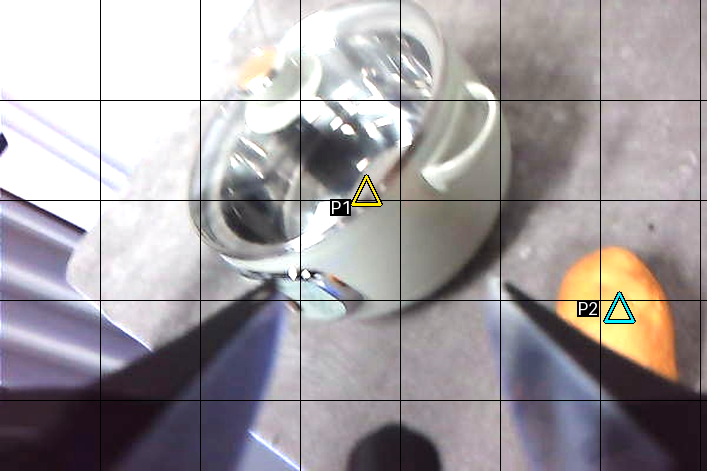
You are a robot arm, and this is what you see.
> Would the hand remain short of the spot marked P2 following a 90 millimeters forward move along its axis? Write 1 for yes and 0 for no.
1
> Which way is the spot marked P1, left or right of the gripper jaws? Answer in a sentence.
To center on the spot marked P1, the arm must translate left.
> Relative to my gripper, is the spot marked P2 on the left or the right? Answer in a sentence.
Relative to my fingers, the spot marked P2 is on my right.
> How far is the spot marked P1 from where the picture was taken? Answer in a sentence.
Measured from the camera, the spot marked P1 is 328 millimeters away.
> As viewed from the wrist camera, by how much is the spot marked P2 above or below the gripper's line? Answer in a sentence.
In end-effector coordinates, the vertical delta from the gripper's pointing axis to the spot marked P2 is 96 millimeters down.
